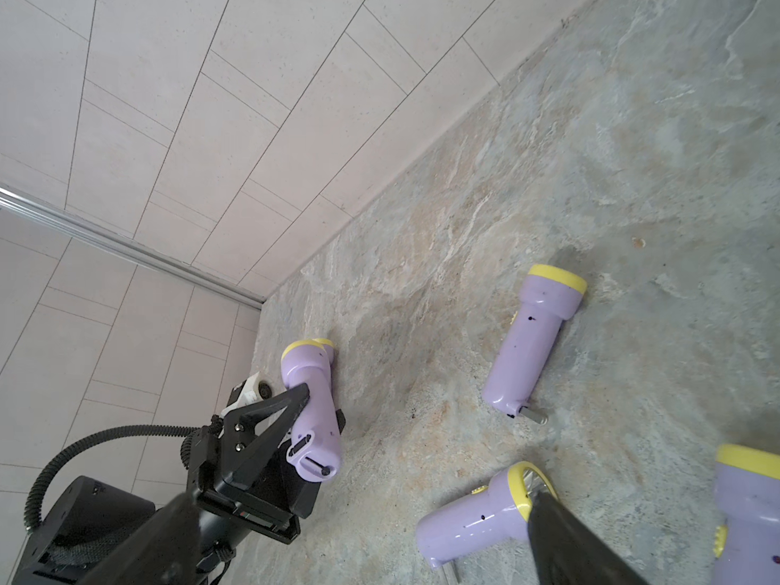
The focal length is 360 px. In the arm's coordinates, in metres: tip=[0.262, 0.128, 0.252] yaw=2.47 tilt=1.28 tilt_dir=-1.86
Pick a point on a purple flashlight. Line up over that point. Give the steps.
Purple flashlight: pixel (553, 290)
Going straight down, the gripper lands at: (671, 554)
Offset right in the image ≈ 0.003 m
Offset up in the image ≈ 0.166 m
Image right, in the arm's axes = (cos(yaw), sin(yaw)) = (cos(2.47), sin(2.47)) = (-0.783, 0.622)
Image up, in the arm's axes = (-sin(yaw), cos(yaw)) = (-0.622, -0.783)
Move = offset right · image right + offset up · image up = 0.003 · (-0.783, 0.622) + 0.166 · (-0.622, -0.783) = (-0.106, -0.128) m
New position = tip + move = (0.262, 0.128) + (-0.106, -0.128) = (0.156, 0.000) m
Distance to move = √((-0.106)² + (-0.128)²) = 0.166 m
Already lined up (within 0.02 m)? 0.166 ≥ 0.02, so no
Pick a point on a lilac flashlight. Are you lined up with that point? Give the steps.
Lilac flashlight: pixel (315, 452)
Going straight down, the gripper lands at: (671, 554)
Offset right in the image ≈ -0.148 m
Offset up in the image ≈ 0.057 m
Image right, in the arm's axes = (cos(yaw), sin(yaw)) = (cos(2.47), sin(2.47)) = (-0.783, 0.622)
Image up, in the arm's axes = (-sin(yaw), cos(yaw)) = (-0.622, -0.783)
Move = offset right · image right + offset up · image up = -0.148 · (-0.783, 0.622) + 0.057 · (-0.622, -0.783) = (0.080, -0.137) m
New position = tip + move = (0.262, 0.128) + (0.080, -0.137) = (0.342, -0.009) m
Distance to move = √(0.080² + (-0.137)²) = 0.159 m
Lined up (within 0.02 m)? 0.159 ≥ 0.02, so no
